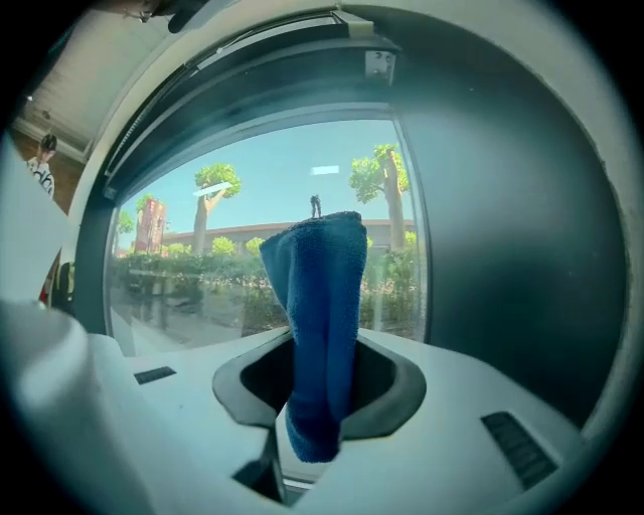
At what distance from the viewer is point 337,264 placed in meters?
0.084

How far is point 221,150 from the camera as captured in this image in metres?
0.204

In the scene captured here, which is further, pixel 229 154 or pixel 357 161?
pixel 229 154

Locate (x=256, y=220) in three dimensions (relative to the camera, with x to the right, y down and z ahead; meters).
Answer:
(-0.082, -0.043, 0.178)

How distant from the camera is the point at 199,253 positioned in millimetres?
185

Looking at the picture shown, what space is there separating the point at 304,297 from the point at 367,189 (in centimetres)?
13.9

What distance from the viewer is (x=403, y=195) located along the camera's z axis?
14.8 cm

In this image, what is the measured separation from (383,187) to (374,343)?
0.506ft

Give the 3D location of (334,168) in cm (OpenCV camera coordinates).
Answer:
(1.5, -10.5, 16.9)

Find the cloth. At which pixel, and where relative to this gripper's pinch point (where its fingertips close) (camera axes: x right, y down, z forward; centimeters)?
(322, 312), offset (0.7, -2.2, -2.8)

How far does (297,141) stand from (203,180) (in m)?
0.176

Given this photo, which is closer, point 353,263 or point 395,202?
point 353,263

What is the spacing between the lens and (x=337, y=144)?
17.0 cm

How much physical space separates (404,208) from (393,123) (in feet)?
0.402

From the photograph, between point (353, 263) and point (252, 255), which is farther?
point (252, 255)

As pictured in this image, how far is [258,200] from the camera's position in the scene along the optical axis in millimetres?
186

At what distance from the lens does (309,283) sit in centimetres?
8.4

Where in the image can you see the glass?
(201, 263)

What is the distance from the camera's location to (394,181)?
0.151m
